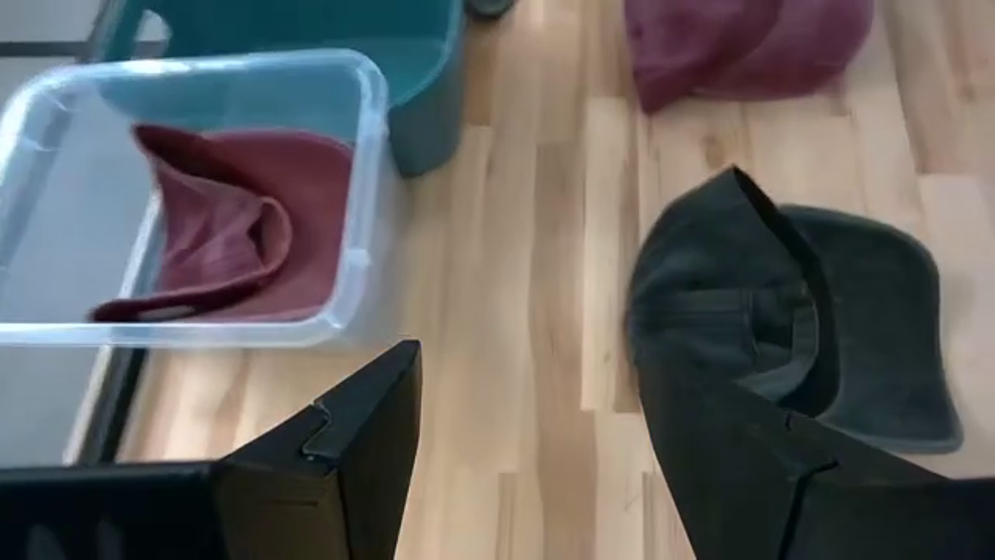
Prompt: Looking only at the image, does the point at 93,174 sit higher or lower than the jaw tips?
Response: Higher.

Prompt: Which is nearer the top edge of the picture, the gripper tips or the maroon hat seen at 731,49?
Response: The maroon hat seen at 731,49.

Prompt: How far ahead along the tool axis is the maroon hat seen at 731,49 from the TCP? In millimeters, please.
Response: Roughly 360mm.

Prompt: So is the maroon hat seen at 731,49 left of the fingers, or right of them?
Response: Right.

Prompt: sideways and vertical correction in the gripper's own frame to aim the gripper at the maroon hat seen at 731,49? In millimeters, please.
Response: 179mm to the right / 97mm up.

